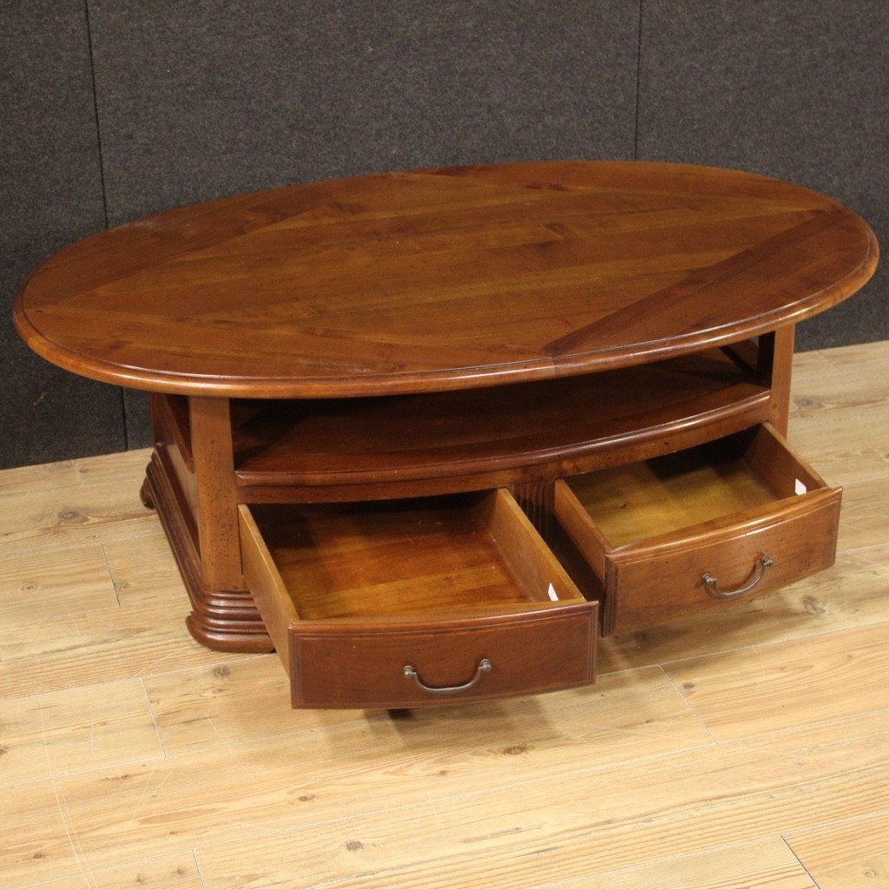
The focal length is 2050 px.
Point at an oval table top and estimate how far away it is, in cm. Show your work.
Pixel: (444, 279)
Endpoints: (14, 317), (873, 242)
Span in the image = √((873 - 14)² + (317 - 242)²) = 862 px
True span ≈ 124.6 cm
Distance = focal length · true span / span in the image = 2050 · 124.6 / 862 = 296.3 cm
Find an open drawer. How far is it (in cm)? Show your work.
Pixel: (416, 602)
Endpoints: (246, 578), (595, 626)
Span in the image = √((595 - 246)² + (626 - 578)²) = 352 px
True span ≈ 48.1 cm
Distance = focal length · true span / span in the image = 2050 · 48.1 / 352 = 280.1 cm
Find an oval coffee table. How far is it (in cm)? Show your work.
Pixel: (462, 411)
Endpoints: (33, 348), (786, 398)
Span in the image = √((786 - 33)² + (398 - 348)²) = 755 px
True span ≈ 107.8 cm
Distance = focal length · true span / span in the image = 2050 · 107.8 / 755 = 292.7 cm
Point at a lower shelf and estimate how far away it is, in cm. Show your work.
Pixel: (485, 433)
Endpoints: (236, 464), (766, 398)
Span in the image = √((766 - 236)² + (464 - 398)²) = 534 px
True span ≈ 77.0 cm
Distance = focal length · true span / span in the image = 2050 · 77.0 / 534 = 295.6 cm
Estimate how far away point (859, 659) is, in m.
2.99
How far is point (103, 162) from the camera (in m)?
3.40
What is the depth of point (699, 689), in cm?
293.9
